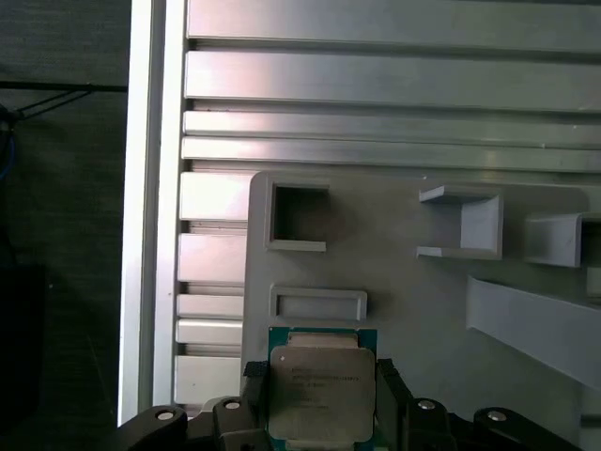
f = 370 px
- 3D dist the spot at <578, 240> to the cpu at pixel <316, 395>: 162mm
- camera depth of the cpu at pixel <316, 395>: 149mm
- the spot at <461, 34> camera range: 243mm
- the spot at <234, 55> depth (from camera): 243mm
